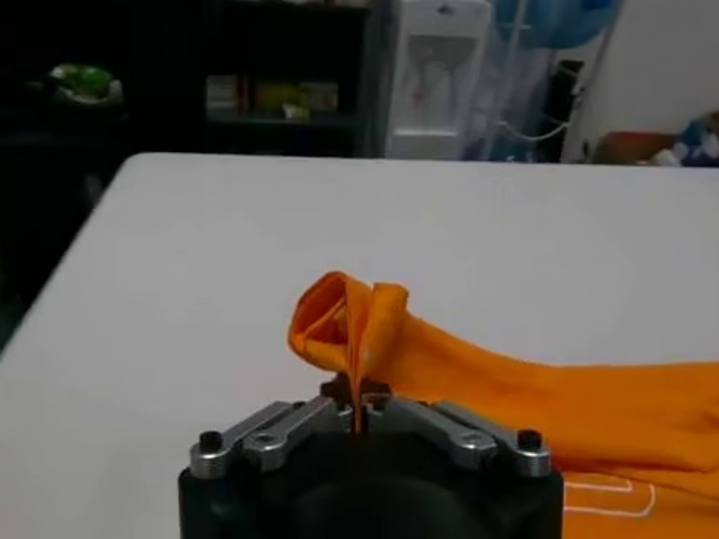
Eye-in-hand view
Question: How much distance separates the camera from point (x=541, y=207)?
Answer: 0.586 m.

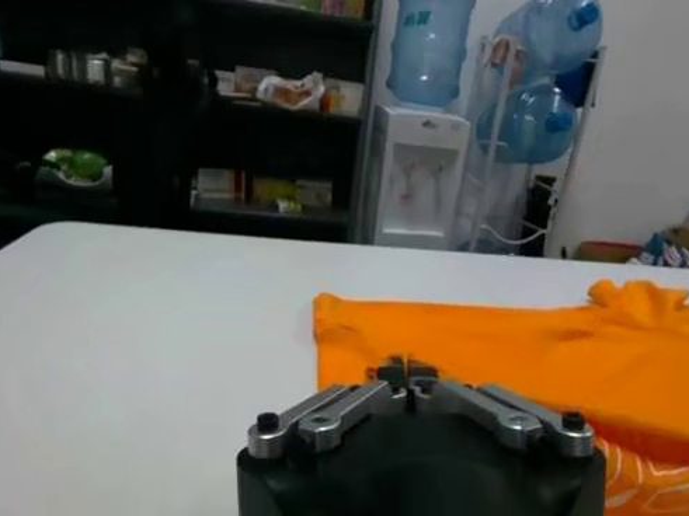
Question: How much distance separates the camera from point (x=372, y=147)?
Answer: 1.704 m.

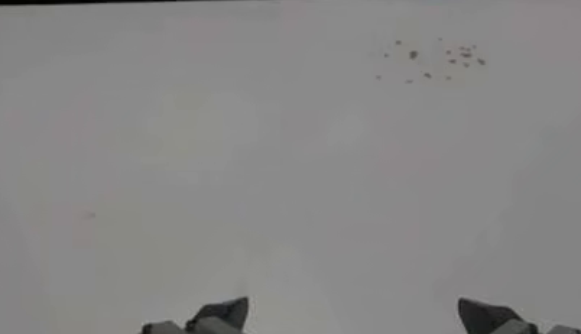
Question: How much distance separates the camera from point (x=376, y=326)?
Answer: 0.277 m.

